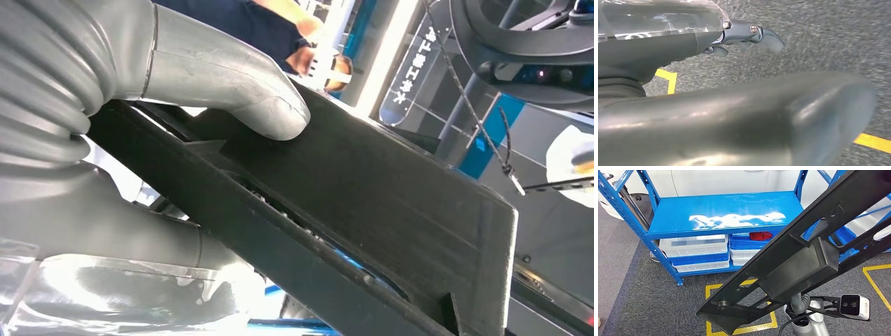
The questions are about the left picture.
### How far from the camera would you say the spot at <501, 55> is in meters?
Relative to the camera, the spot at <501, 55> sits at a depth of 0.267m.

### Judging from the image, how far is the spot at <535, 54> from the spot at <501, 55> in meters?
Taking depth into account, the spot at <535, 54> and the spot at <501, 55> are 0.025m apart.

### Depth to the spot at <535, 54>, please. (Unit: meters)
The range from the camera to the spot at <535, 54> is 0.249m.

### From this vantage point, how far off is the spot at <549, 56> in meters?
Seen from the camera, the spot at <549, 56> lies at a depth of 0.242m.

